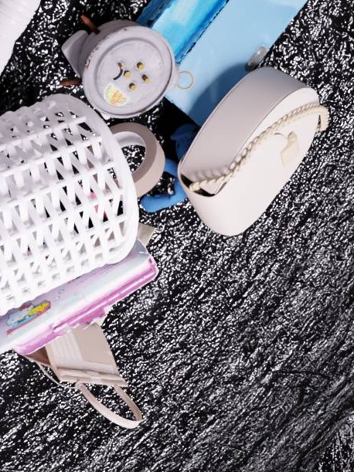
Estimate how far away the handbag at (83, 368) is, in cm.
98.8
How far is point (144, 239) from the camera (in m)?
0.916
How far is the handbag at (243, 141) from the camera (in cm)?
92.7
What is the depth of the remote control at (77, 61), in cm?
81.2
